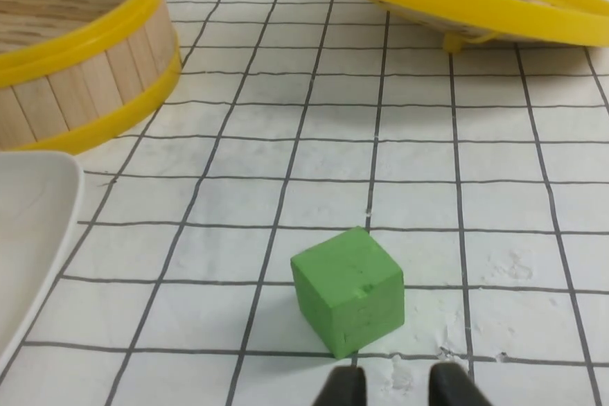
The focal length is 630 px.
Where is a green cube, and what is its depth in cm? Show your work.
Location: (346, 271)
Opposite edges: (324, 242), (377, 338)
Apparent span = √((377 - 324)² + (338 - 242)²) = 110 px
Actual span ≈ 4.6 cm
Distance = focal length · actual span / apparent span = 630 · 4.6 / 110 = 26.3 cm
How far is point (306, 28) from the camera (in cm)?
48.6
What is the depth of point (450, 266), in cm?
29.8
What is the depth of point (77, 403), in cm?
24.9
